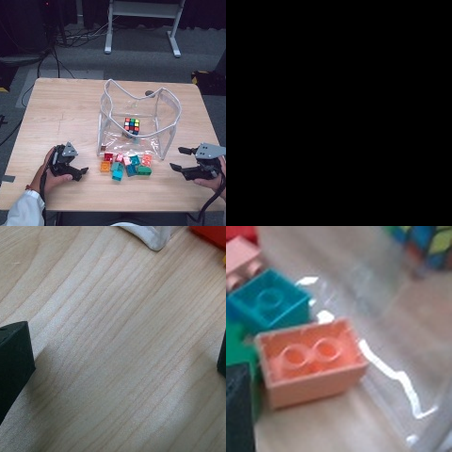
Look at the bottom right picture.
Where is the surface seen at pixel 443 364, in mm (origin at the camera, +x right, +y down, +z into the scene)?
(57, 14, 234)

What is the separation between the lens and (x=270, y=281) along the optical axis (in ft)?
0.797

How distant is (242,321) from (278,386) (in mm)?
50

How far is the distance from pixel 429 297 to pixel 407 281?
1.8 centimetres

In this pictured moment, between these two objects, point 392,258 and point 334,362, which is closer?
point 334,362

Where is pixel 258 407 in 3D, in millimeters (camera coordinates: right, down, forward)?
(-39, 34, 208)

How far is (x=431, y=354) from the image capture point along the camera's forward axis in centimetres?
23.8

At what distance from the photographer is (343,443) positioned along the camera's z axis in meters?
0.201

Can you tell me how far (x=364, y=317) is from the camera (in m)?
0.254

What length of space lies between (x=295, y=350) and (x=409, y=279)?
10.6 cm

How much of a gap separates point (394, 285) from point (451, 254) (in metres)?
0.040

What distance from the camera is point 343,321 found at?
0.219 m

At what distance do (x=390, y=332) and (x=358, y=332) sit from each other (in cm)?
1.8

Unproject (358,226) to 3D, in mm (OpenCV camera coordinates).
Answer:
(14, -80, 311)

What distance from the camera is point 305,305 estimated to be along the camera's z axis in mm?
231

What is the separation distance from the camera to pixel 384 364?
9.13 inches

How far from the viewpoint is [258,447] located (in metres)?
0.197

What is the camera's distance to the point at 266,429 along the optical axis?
8.01 inches

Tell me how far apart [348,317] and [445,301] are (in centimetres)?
6.2
